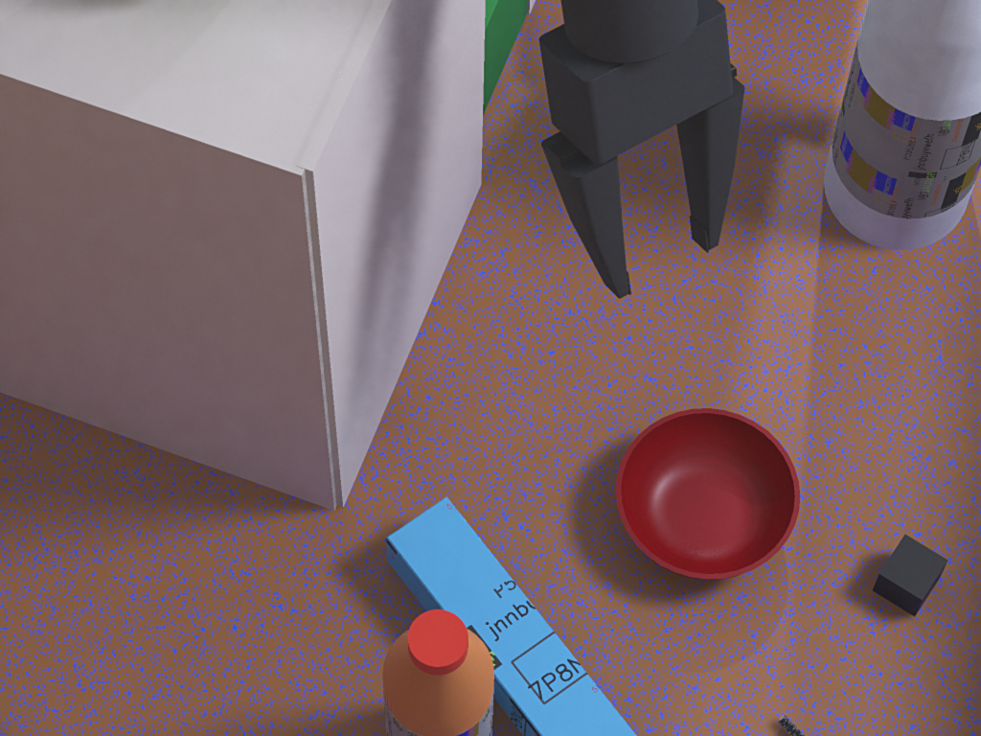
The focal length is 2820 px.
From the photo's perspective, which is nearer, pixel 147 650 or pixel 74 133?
pixel 74 133

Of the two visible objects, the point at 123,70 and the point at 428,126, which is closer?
the point at 123,70

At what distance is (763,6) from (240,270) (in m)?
0.521

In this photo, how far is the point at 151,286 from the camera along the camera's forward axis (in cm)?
142.9

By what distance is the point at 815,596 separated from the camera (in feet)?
5.253

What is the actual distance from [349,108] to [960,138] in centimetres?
43.7

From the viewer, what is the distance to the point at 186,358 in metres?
1.498

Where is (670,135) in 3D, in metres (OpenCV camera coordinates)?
(0.110, -0.142, 1.726)

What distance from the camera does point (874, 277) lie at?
5.535 feet

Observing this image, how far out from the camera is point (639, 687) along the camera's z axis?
157.7 centimetres

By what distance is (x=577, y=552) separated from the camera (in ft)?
5.284

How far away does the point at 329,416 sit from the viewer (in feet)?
4.941

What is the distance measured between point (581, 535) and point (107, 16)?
1.544 ft

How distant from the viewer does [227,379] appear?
1.503 m

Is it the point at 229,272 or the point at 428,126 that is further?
the point at 428,126

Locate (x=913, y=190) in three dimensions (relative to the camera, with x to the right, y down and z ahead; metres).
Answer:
(0.244, -0.102, 1.627)

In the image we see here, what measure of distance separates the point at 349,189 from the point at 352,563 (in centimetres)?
32.6
